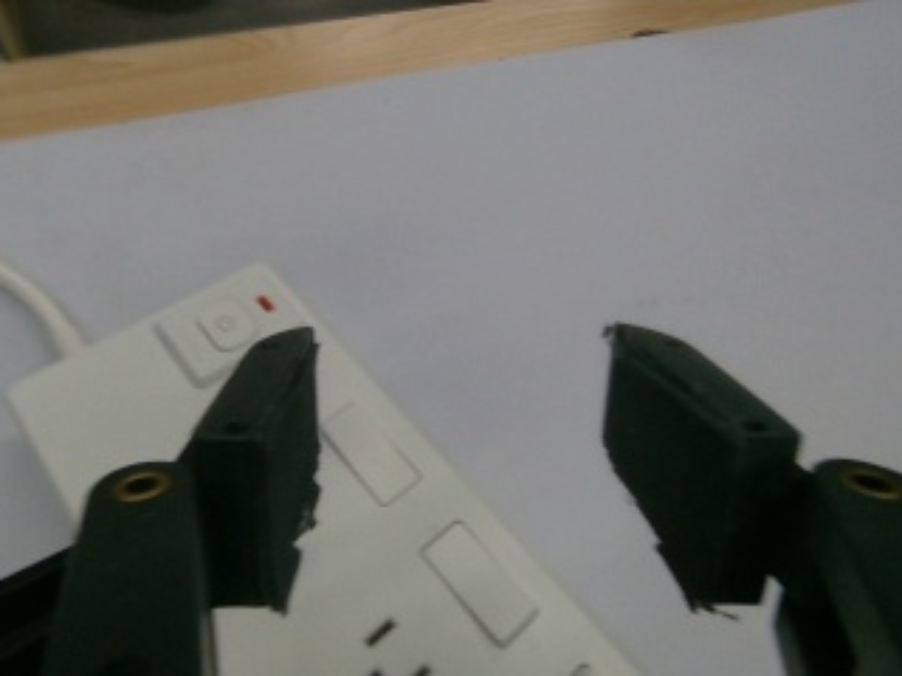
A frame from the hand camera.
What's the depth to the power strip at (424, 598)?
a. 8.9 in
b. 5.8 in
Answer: b
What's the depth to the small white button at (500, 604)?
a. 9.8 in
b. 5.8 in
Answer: b
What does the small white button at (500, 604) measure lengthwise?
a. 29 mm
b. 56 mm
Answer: a
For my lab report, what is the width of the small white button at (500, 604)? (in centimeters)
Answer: 1.3 cm.
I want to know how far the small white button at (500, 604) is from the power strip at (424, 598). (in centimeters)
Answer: 1.9 cm.
